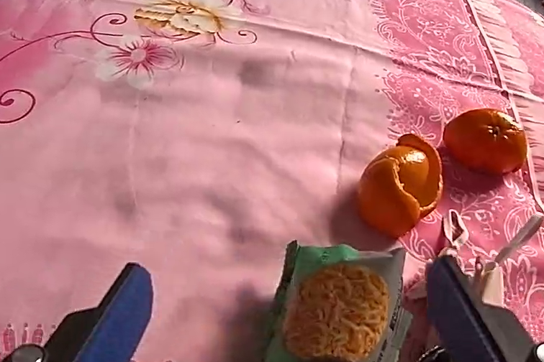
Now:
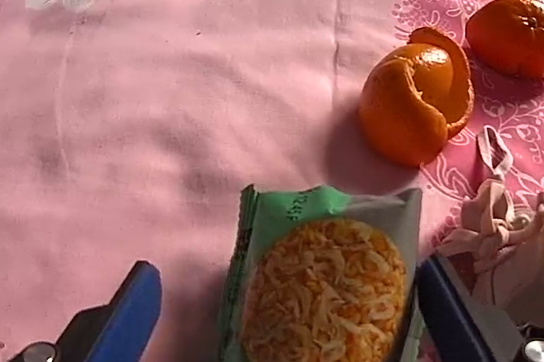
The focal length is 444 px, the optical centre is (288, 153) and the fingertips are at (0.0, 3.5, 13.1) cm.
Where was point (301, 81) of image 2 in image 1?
[315, 169]
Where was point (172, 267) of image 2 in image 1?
[220, 291]
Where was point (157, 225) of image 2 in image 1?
[209, 261]
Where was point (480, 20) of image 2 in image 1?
[454, 127]
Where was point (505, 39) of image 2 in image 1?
[473, 142]
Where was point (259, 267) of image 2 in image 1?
[298, 290]
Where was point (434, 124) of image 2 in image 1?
[411, 207]
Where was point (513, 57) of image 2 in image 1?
[478, 156]
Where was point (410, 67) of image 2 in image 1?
[396, 165]
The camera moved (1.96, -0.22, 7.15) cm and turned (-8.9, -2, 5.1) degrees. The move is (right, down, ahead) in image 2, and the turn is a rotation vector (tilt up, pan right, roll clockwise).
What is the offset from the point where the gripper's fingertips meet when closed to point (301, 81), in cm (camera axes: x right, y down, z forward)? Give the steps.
In image 1: (315, 169)
Lens distortion: small
Corrected for the turn = (315, 169) rotated by (8.9, 2, -5.1) degrees = (329, 97)
Parallax in x = 329 - 301 = 28 px
Pixels from centre = 329 - 288 = 41 px
Depth = (focal length * move right - pixels from centre * move ahead) / parallax = (444 * 1.96 - 41 * 7.15) / 28 = (870.24 - 293.15) / 28 = 577.09 / 28 = 20.6 cm
Right of the camera = (x - centre x) * depth / focal length = (301 - 288) * 20.6 / 444 = 0.6 cm
Down from the camera = (y - centre y) * depth / focal length = (81 - 153) * 20.6 / 444 = -3.3 cm
Offset = (right, down, depth) - fingertips = (0.6, -3.3, 20.6) - (0.0, 3.5, 13.1) = (0.6, -6.8, 7.5) cm
Would closing now pinch that exact spot? no
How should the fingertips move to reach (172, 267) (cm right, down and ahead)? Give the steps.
In image 1: (220, 291)
Lens distortion: small
Corrected for the turn = (220, 291) rotated by (8.9, 2, -5.1) degrees = (247, 222)
Parallax in x = 247 - 172 = 75 px
Pixels from centre = 247 - 288 = -41 px
Depth = (focal length * move right - pixels from centre * move ahead) / parallax = (444 * 1.96 - (-41) * 7.15) / 75 = (870.24 - (-293.15)) / 75 = 1163.39 / 75 = 15.5 cm
Right of the camera ~ -4.3 cm
Down from the camera ~ 4.2 cm
Offset = (right, down, depth) - fingertips = (-4.3, 4.2, 15.5) - (0.0, 3.5, 13.1) = (-4.3, 0.7, 2.4) cm
Would closing now pinch that exact spot? no
